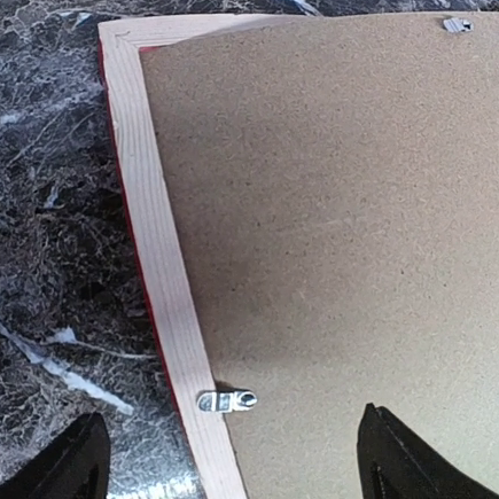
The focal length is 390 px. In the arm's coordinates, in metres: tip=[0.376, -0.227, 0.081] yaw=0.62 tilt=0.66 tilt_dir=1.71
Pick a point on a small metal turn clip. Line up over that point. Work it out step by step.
Small metal turn clip: at (236, 400)
Where the gripper would land: (181, 381)
Gap right in the image ≈ 0.032 m
Gap up in the image ≈ -0.018 m
Image right, in the arm's axes = (cos(yaw), sin(yaw)) = (cos(0.62), sin(0.62)) = (0.814, 0.581)
Image up, in the arm's axes = (-sin(yaw), cos(yaw)) = (-0.581, 0.814)
Move = gap right · image right + gap up · image up = 0.032 · (0.814, 0.581) + (-0.018) · (-0.581, 0.814) = (0.037, 0.004) m
Goal = tip + move = (0.376, -0.227) + (0.037, 0.004) = (0.413, -0.223) m
Distance to move = √(0.037² + 0.004²) = 0.037 m
Lined up to begin with (within 0.02 m)? 0.037 ≥ 0.02, so no
